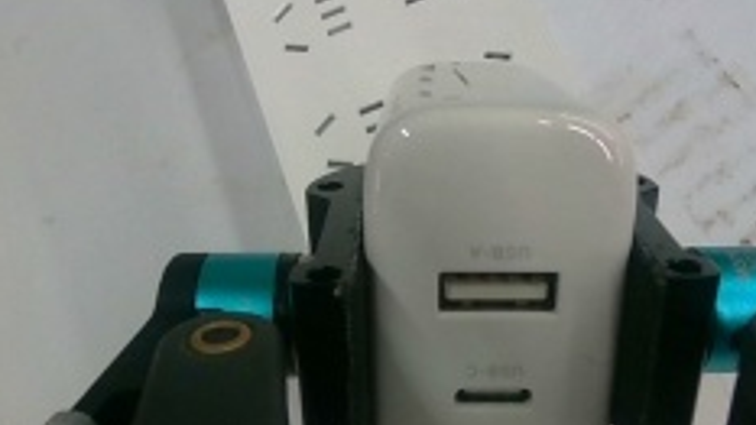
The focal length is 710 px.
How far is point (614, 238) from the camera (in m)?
0.09
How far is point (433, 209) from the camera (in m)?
0.09
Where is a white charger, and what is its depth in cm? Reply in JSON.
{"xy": [501, 176], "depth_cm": 8.8}
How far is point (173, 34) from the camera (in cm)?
25.7
